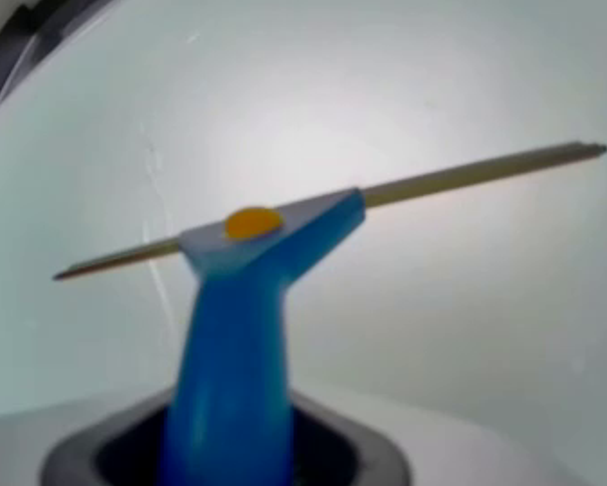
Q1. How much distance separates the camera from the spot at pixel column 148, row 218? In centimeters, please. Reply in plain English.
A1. The distance from the camera to the spot at pixel column 148, row 218 is 16.2 cm.

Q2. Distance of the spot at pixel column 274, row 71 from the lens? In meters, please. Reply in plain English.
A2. The spot at pixel column 274, row 71 is at a depth of 0.172 m.

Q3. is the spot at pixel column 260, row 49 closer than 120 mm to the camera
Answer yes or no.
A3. No.

